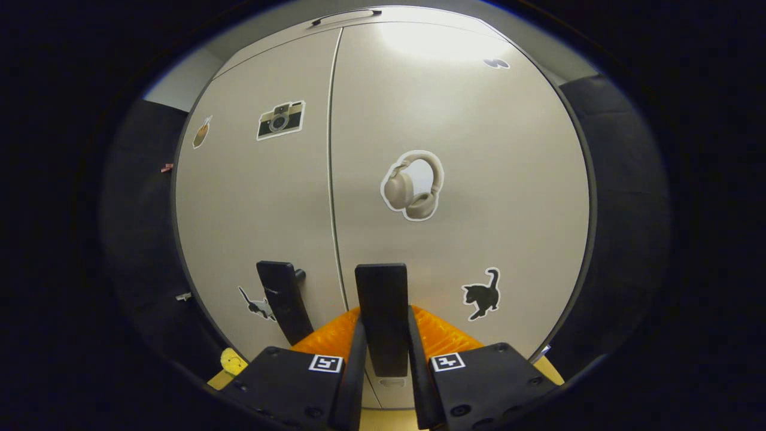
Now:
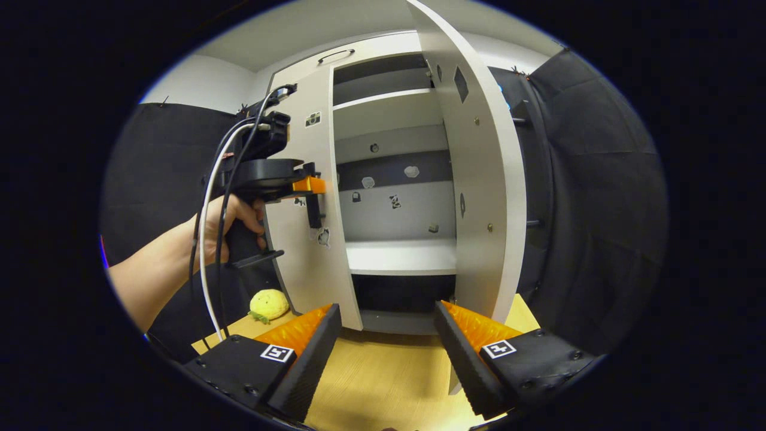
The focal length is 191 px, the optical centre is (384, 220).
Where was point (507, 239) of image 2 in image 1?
moved
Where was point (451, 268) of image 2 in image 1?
hidden
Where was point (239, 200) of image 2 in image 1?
moved
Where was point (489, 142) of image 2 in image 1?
moved
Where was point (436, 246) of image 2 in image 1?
hidden
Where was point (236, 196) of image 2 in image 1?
moved
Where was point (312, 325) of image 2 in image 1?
moved
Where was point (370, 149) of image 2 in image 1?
hidden
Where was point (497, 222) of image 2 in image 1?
moved
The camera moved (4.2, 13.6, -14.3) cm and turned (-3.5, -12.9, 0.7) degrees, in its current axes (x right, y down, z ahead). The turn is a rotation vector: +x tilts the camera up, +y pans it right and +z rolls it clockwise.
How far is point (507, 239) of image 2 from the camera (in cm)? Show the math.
In image 1: it moved, so can't triangulate
Depth: about 10.7 cm
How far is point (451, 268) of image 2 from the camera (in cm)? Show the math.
In image 1: hidden, so can't triangulate
Depth: about 36.2 cm
